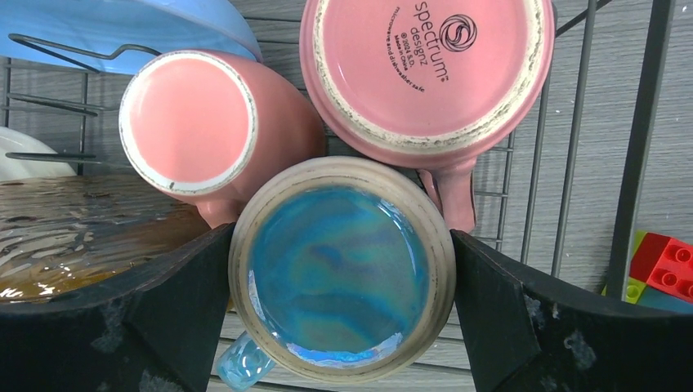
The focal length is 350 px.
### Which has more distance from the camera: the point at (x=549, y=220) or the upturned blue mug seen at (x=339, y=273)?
point at (x=549, y=220)

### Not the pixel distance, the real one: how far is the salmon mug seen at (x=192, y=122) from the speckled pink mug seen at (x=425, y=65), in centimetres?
9

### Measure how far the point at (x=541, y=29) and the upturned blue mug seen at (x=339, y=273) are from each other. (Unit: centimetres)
10

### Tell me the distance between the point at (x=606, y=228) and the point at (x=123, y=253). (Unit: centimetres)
30

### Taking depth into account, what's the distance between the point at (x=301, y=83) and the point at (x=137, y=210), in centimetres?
14

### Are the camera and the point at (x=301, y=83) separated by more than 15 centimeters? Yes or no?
Yes

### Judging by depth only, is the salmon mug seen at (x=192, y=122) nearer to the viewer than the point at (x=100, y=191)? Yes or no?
Yes

